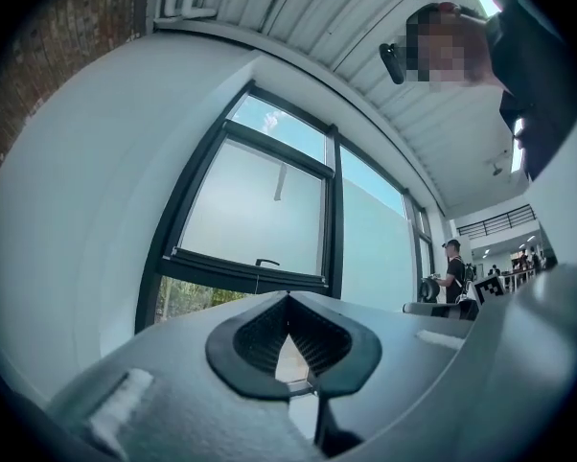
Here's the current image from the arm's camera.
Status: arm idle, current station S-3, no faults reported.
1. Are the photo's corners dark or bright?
Mostly dark, with fisheye vignetting
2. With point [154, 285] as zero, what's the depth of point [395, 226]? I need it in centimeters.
Around 110 centimetres deeper.
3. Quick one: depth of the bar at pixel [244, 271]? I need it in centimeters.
Close to 62 centimetres.
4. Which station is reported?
The reported station is S-3.
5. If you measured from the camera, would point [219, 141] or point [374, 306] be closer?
Should be point [219, 141].
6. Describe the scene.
A fisheye view looks past a gripper's dark, ribbed fingers toward tall, dark-framed windows in a white-walled room. A person in a dark top and cap stands in the background on the right, and someone with a blurred-out face leans in at the top right. The ceiling is pale and ridged, and there is a railing up high in the distance.
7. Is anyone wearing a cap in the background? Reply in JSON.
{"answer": "yes"}
